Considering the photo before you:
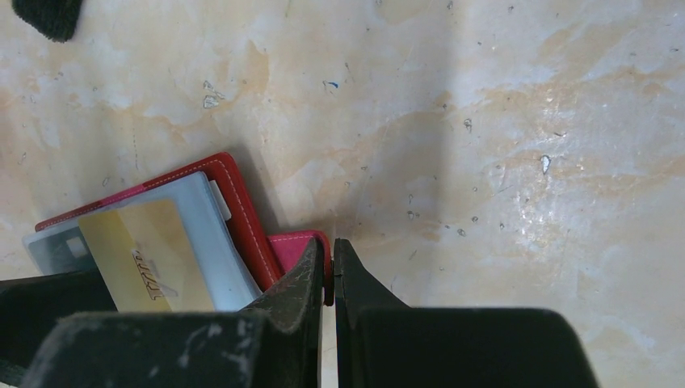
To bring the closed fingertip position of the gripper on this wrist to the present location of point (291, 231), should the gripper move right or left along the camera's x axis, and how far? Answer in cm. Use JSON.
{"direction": "left", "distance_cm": 2.0}

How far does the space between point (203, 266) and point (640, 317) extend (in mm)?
181

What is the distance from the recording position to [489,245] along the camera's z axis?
138 millimetres

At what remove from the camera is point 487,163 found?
0.130 meters

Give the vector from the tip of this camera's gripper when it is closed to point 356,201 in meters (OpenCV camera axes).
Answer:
(0.010, -0.018, 0.001)

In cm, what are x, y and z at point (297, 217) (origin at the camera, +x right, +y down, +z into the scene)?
(-2.1, 1.0, 16.0)

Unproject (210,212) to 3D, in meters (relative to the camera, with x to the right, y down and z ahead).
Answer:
(-0.058, 0.007, 0.153)

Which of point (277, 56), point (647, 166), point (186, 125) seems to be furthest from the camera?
point (186, 125)

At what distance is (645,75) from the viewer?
108mm

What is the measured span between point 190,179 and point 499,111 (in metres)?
0.127

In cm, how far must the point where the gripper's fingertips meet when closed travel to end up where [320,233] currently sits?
1.0

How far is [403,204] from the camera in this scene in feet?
0.472

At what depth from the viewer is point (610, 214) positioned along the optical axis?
12.2cm

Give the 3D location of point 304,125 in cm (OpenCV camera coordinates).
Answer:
(-1.6, -3.0, 14.7)

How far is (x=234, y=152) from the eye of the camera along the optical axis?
0.160 metres

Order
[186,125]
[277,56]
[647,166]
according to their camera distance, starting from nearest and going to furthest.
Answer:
[647,166] < [277,56] < [186,125]

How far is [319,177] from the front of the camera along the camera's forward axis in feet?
0.496

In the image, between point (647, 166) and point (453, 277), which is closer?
point (647, 166)

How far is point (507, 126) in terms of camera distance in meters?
0.124

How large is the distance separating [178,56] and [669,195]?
19.6 cm

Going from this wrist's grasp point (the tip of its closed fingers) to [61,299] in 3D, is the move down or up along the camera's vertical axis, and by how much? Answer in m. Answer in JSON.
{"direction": "down", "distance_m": 0.031}

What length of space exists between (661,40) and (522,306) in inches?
4.01

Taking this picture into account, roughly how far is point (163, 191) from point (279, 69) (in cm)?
7.8

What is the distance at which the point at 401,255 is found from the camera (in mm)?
151

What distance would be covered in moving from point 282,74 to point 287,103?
1.1cm

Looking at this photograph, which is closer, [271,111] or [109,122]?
[271,111]
